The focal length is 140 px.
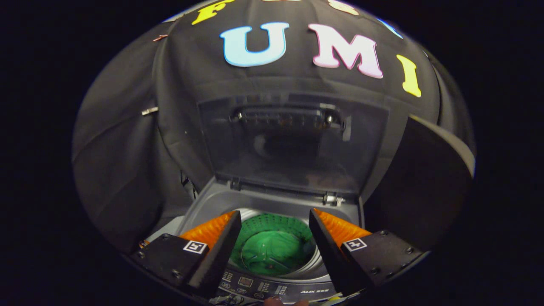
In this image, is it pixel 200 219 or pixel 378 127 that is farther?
pixel 200 219

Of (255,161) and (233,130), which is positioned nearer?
(233,130)

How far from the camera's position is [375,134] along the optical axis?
19.1 cm

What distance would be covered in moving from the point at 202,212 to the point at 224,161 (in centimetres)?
13.7

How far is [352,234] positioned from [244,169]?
0.25 metres

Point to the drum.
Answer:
(297,227)

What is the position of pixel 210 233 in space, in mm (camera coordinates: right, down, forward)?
(-56, 73, 94)

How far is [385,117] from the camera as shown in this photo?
0.17 meters

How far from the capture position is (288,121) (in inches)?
8.58

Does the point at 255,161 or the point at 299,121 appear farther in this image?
the point at 255,161

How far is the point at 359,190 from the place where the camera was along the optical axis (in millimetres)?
249

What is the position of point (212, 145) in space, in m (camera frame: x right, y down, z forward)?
(-0.136, -0.033, 0.276)

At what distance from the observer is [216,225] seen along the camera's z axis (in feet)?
0.35

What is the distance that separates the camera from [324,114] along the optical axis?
0.20 metres

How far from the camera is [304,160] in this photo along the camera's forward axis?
0.836 ft

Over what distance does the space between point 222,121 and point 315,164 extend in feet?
0.65

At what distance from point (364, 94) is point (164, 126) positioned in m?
1.06

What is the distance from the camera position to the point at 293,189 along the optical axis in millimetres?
284
